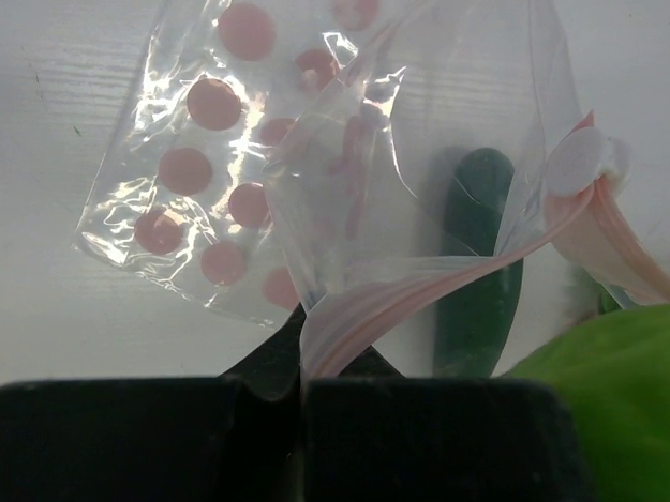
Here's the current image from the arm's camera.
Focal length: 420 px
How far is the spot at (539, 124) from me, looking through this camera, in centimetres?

24.6 cm

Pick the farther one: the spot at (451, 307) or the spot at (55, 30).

the spot at (451, 307)

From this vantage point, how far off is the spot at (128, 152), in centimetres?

23.0 cm

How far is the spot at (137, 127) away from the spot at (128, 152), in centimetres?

1.5 cm

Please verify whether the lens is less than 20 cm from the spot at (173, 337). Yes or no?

no

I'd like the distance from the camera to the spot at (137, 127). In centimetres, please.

22.6 cm

